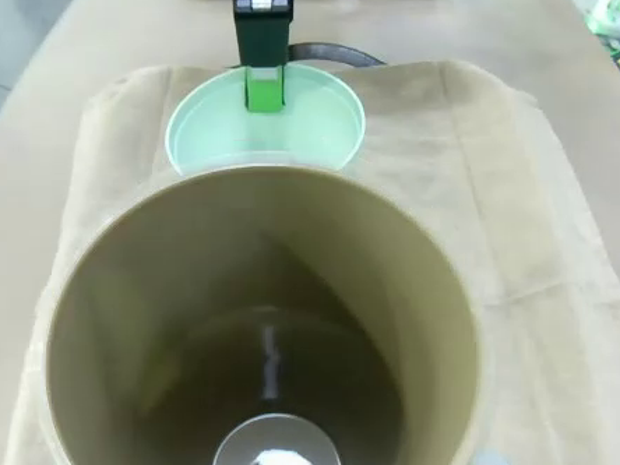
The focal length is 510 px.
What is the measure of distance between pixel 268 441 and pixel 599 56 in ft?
1.588

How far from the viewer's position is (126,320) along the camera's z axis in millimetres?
121

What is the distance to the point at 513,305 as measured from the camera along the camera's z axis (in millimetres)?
266

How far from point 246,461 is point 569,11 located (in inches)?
22.26

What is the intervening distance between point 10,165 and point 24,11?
1525mm

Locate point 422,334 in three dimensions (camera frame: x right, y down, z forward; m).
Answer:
(0.028, 0.025, 0.121)

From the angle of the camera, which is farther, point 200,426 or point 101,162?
point 101,162

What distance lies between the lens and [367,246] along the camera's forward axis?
124 mm

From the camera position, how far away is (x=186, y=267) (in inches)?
5.21

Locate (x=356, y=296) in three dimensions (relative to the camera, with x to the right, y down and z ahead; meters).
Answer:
(0.013, 0.018, 0.139)

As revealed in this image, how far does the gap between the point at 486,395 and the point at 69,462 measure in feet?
0.247

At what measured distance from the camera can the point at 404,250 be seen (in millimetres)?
115

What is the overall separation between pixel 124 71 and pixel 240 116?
180 mm

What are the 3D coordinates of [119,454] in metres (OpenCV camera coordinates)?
(-0.046, 0.052, 0.107)

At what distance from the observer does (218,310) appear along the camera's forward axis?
0.148 m

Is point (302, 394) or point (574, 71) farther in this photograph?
point (574, 71)

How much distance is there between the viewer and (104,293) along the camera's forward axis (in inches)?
4.40

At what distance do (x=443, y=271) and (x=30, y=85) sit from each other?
18.08 inches

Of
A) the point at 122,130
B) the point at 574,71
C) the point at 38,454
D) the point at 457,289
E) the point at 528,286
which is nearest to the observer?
the point at 457,289

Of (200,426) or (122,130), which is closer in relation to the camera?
(200,426)

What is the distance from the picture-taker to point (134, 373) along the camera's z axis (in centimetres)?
12.7

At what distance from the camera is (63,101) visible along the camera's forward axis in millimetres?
403

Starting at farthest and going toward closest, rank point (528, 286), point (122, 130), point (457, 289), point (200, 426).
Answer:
point (122, 130), point (528, 286), point (200, 426), point (457, 289)
